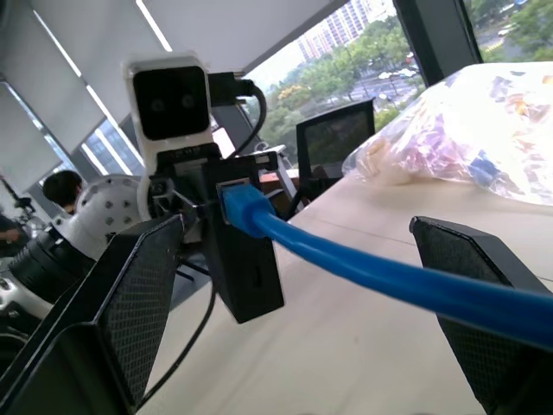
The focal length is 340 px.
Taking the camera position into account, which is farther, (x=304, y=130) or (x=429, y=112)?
(x=304, y=130)

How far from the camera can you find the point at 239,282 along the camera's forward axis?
0.457 ft

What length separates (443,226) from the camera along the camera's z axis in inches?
3.40

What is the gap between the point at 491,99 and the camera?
45.3cm

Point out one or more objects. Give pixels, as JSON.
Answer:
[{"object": "still-plugged blue Ethernet cable", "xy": [362, 268]}]

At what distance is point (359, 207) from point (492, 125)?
21.2cm

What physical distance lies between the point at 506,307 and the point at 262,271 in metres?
0.10

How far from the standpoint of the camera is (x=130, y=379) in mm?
66

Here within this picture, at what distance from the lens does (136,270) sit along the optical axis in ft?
0.23

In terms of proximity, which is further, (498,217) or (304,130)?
(304,130)

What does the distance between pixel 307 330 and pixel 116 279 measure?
0.33 metres

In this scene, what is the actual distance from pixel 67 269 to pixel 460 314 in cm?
25.0

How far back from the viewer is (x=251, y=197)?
4.32 inches

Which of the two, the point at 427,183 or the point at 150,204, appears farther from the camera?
the point at 427,183

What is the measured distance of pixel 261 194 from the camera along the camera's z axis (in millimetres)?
113

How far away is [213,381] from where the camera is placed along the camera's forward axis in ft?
1.23

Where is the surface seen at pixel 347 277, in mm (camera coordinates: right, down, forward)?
(15, 14, 68)

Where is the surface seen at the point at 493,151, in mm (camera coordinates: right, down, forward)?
(258, -65, 393)
